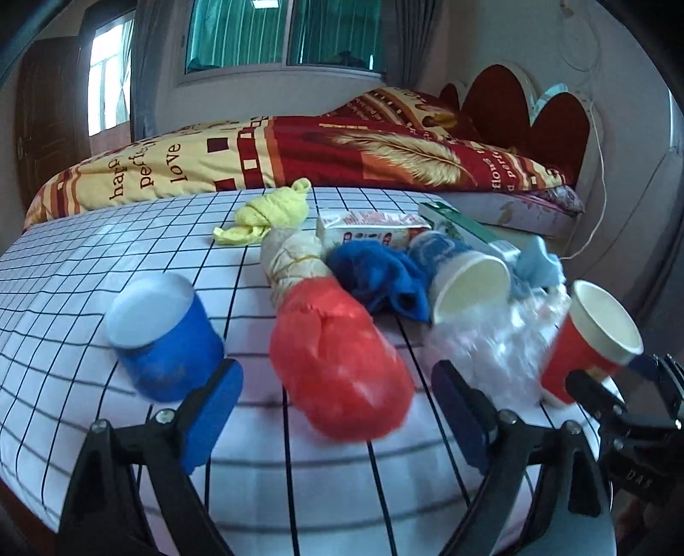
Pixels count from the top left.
I need the actual distance from the surface at x=280, y=262 to the surface at x=333, y=337, not the on-screen one. (Unit: inches)
about 4.0 inches
I need the actual distance from the surface at x=412, y=204 to the surface at x=140, y=364, not the on-screen one. (Unit: inches)
about 17.8 inches
I need the actual distance from the surface at x=285, y=71 to the surface at x=435, y=423, not the on-screen one. (Unit: inches)
about 82.2 inches
Find the depth of the surface at x=435, y=423. (Unit: inches)
about 5.4 inches
Is the surface at x=333, y=337 or is the surface at x=285, y=71 the farther one from the camera?
the surface at x=285, y=71
what depth is the surface at x=527, y=185 at
(Unit: inches)
about 22.0 inches
What's the depth to the surface at x=140, y=364 in inches?
about 4.4 inches
Say the depth of the surface at x=412, y=204. (Unit: inches)
about 17.2 inches
